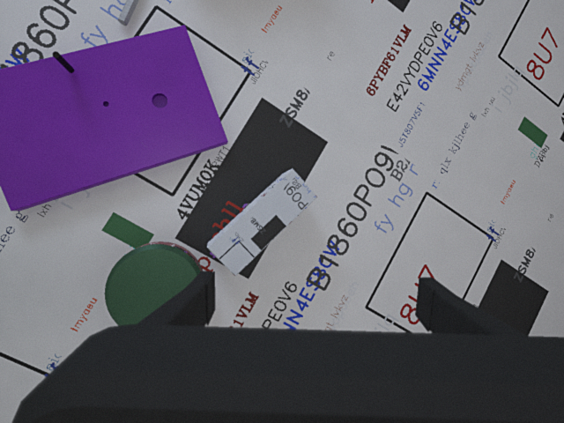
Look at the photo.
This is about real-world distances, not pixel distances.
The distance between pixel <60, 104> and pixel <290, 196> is 8.8 inches.
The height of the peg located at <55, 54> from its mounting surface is 1.2 inches.
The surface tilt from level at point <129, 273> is 0°.
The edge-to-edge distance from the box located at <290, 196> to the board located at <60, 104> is 2.4 inches.
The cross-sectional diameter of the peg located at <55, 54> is 0.2 inches.
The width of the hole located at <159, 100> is 0.6 inches.
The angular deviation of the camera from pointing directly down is 12°.
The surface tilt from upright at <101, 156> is 90°.
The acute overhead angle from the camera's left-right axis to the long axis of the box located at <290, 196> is 43°.
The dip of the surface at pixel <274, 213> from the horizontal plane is 0°.
